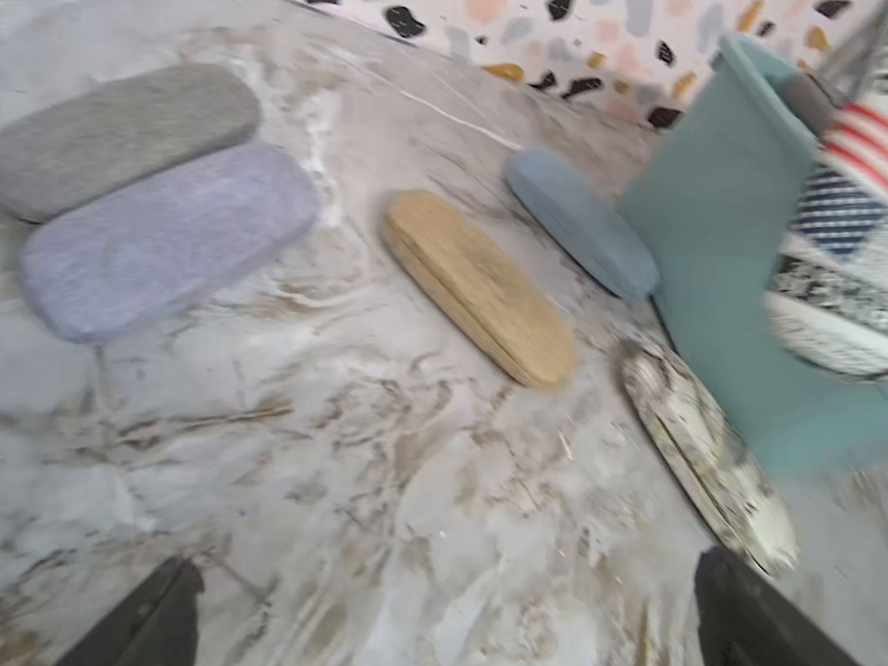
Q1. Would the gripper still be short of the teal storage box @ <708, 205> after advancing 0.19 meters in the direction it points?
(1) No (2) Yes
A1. 2

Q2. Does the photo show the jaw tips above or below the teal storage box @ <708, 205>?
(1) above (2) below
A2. 2

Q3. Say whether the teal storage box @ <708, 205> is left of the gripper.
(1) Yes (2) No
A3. 2

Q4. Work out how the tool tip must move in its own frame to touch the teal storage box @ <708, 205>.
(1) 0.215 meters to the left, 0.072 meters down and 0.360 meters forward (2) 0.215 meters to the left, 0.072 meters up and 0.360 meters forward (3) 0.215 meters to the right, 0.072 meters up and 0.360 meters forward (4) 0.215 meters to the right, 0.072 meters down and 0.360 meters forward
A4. 4

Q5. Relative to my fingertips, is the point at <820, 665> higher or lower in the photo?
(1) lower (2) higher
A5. 1

